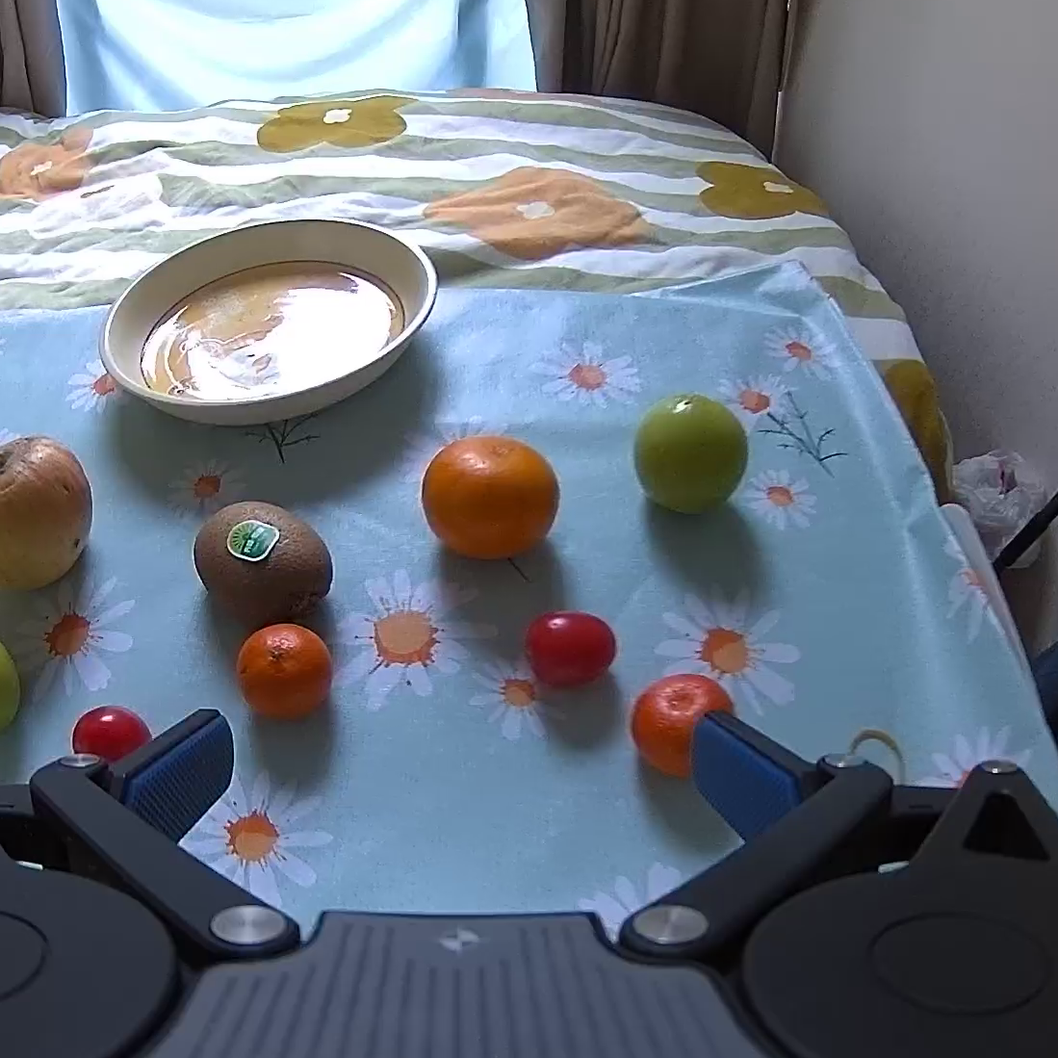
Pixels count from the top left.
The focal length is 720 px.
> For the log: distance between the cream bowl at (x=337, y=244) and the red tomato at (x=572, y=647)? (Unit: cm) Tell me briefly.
Looks like 33 cm.
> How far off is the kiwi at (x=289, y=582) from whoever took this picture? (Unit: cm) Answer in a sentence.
Its depth is about 27 cm.
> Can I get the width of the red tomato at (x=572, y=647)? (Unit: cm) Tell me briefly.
Just about 3 cm.
